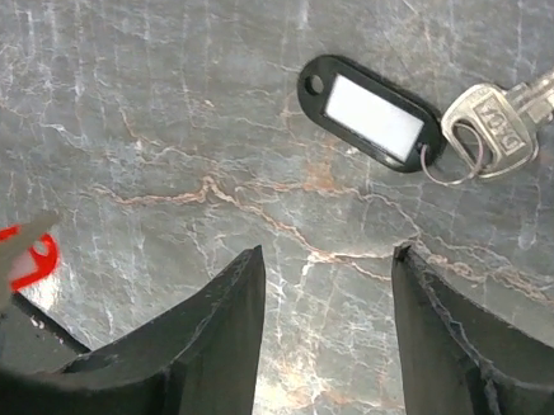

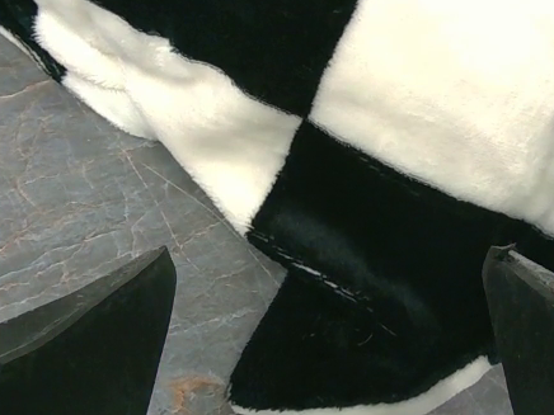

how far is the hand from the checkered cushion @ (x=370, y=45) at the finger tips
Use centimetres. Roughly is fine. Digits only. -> 8
